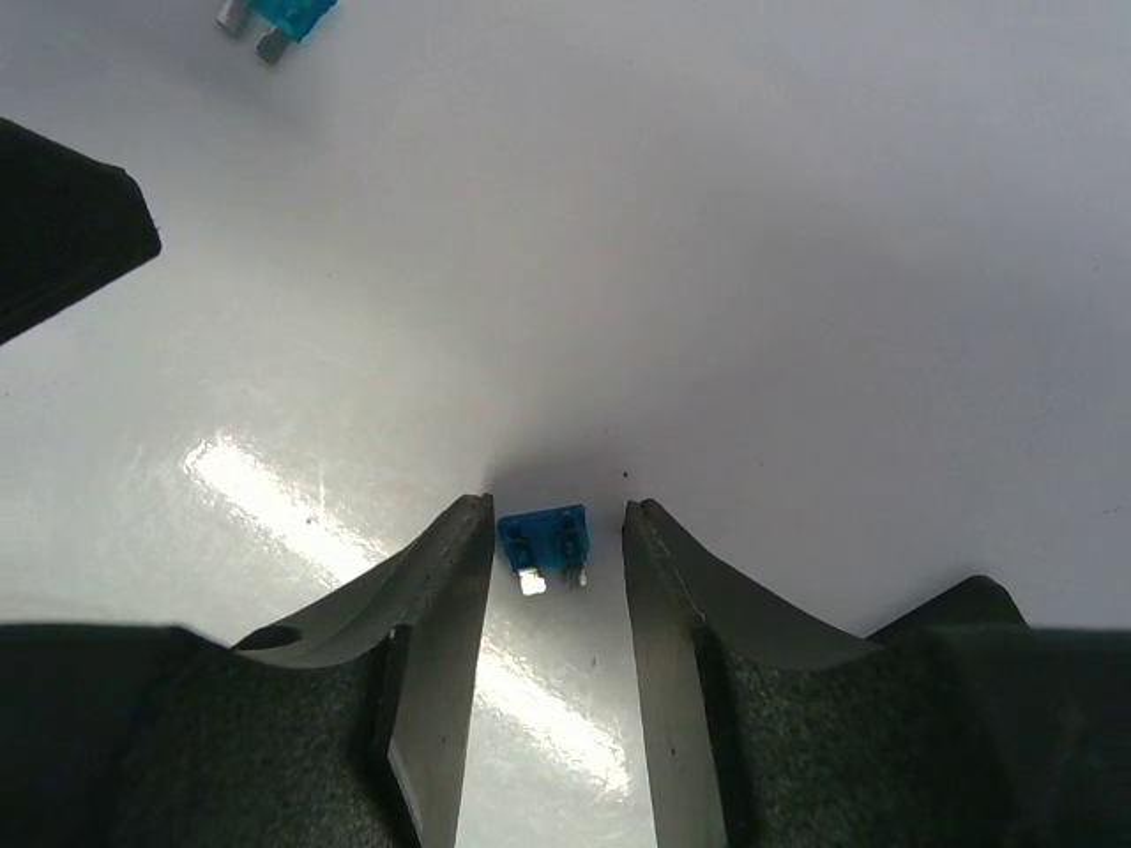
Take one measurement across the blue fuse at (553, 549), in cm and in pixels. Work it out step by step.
True size ≈ 1.8 cm
Endpoints: (508, 557), (588, 543)
Apparent size = sqrt((588 - 508)^2 + (557 - 543)^2) = 81 px
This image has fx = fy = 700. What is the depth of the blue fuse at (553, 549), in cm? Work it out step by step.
Depth = focal length * true size / apparent size = 700 * 1.8 / 81 = 15.6 cm
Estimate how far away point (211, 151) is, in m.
0.143
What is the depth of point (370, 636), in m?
0.074
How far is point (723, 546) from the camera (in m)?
0.154
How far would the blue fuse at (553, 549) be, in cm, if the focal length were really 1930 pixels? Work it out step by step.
Depth = focal length * true size / apparent size = 1930 * 1.8 / 81 = 42.9 cm
